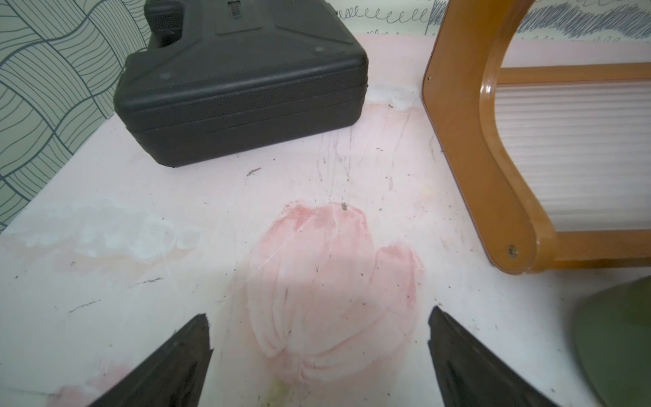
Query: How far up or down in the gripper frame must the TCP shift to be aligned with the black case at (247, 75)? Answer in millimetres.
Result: up 87
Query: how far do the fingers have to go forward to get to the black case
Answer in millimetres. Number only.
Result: 120
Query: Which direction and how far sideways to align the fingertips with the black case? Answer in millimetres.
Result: left 52
